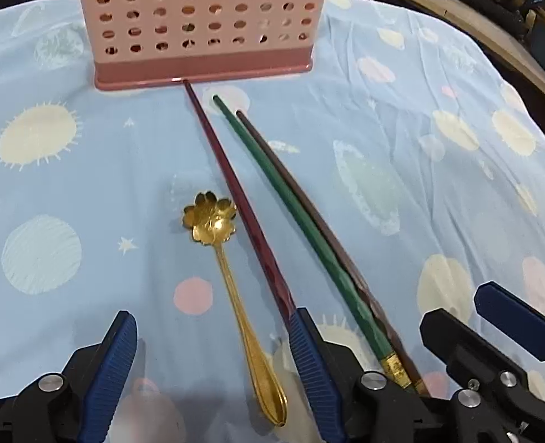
Figure out the depth difference between the spot at (462, 190) and the closer spot at (311, 389) Answer: Looks like 13.8 cm.
Camera-to-spot at (367, 107) range? Answer: Depth: 25.9 cm.
Guess how far the spot at (269, 310) is from the lens. Answer: Roughly 16.1 cm from the viewpoint.
Who is nearer to the camera, the spot at (318, 161) or the spot at (270, 328)? Answer: It's the spot at (270, 328).
I want to know how far the spot at (362, 429) is from the camera. Answer: That's 6.7 cm.
How far would I have to move to get from the spot at (269, 310) to the spot at (362, 429) in a straight line? Answer: About 9.7 cm.
